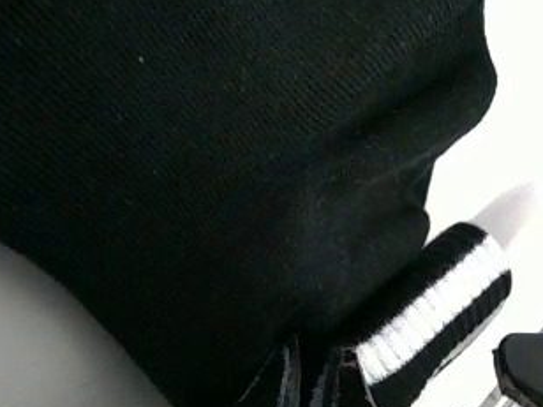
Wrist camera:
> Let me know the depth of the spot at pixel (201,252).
11.6 centimeters
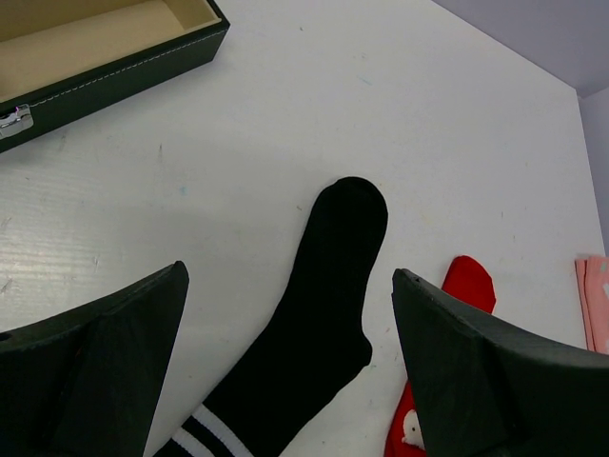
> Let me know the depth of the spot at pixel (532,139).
58.4 centimeters
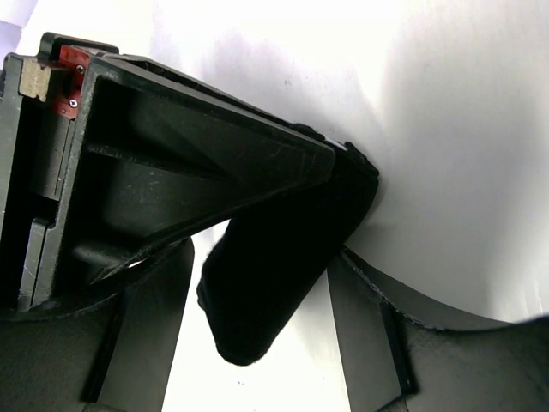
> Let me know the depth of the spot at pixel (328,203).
12.8 centimeters
